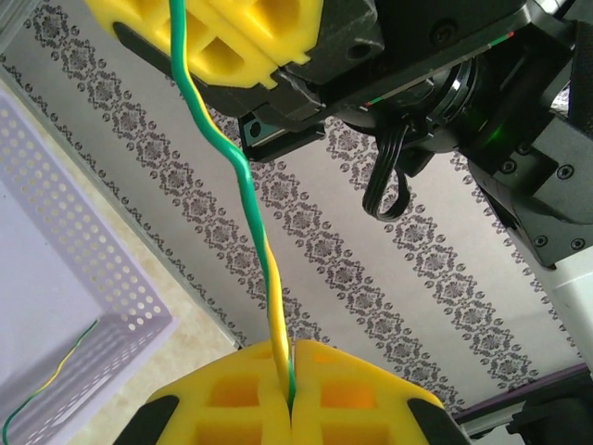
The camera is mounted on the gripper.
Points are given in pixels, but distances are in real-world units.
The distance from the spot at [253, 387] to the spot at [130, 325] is forty-three centimetres.
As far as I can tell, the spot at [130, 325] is forty-five centimetres from the camera.
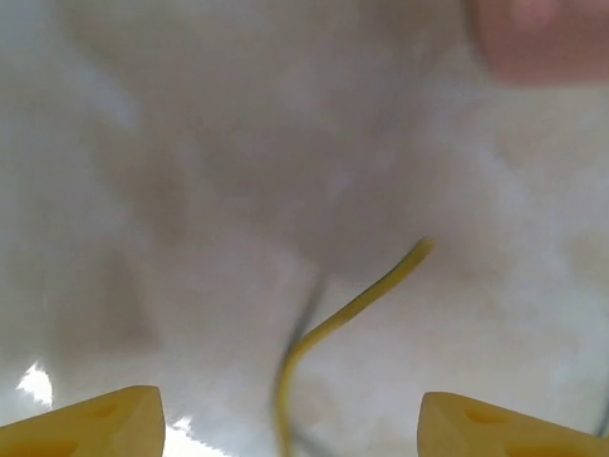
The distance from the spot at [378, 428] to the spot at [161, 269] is seven centimetres.
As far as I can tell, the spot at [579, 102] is twelve centimetres from the camera.
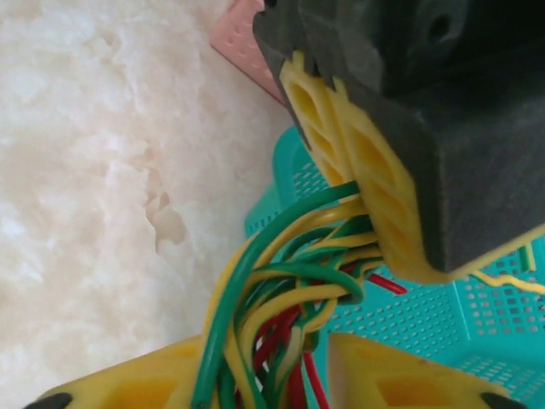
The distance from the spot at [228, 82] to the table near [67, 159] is sixteen centimetres.
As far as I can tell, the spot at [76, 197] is twenty-six centimetres from the camera.
